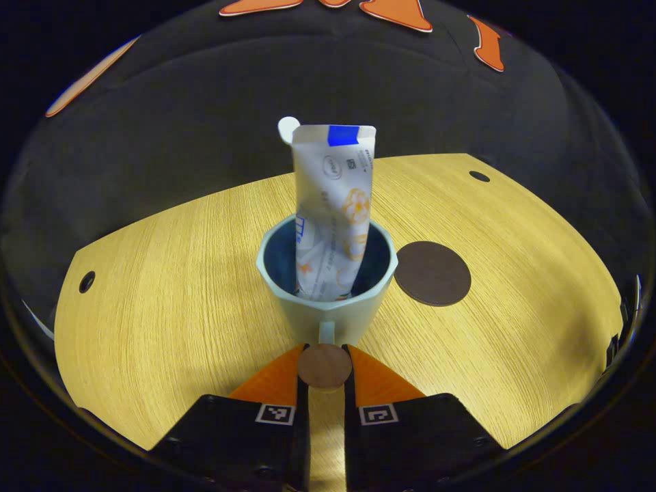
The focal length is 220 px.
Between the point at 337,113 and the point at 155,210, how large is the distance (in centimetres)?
39.4

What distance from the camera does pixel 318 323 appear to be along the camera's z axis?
0.124m

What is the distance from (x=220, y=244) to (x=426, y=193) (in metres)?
0.340

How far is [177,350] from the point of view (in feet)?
0.536

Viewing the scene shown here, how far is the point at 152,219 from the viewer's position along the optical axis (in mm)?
323

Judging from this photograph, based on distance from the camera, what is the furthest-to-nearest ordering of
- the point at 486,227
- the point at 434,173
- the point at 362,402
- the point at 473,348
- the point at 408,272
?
the point at 434,173 → the point at 486,227 → the point at 408,272 → the point at 473,348 → the point at 362,402

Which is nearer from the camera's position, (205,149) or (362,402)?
(362,402)

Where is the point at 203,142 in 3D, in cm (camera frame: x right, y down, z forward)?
(-19.6, -18.9, 27.1)

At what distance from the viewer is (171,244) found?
0.912 ft

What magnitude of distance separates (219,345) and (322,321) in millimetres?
129

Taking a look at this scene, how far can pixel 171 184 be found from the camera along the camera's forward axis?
0.980ft

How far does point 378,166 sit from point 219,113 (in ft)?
1.046

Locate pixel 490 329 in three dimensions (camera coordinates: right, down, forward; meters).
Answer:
(0.171, 0.097, 0.166)

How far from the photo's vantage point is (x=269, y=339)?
18.0cm

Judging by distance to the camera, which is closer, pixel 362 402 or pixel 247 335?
pixel 362 402

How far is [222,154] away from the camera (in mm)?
304

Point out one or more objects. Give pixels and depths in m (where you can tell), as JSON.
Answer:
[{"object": "cup", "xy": [329, 301]}, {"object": "toothpaste", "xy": [333, 205]}, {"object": "coaster", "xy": [432, 272], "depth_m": 0.223}]

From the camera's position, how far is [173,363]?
0.498ft
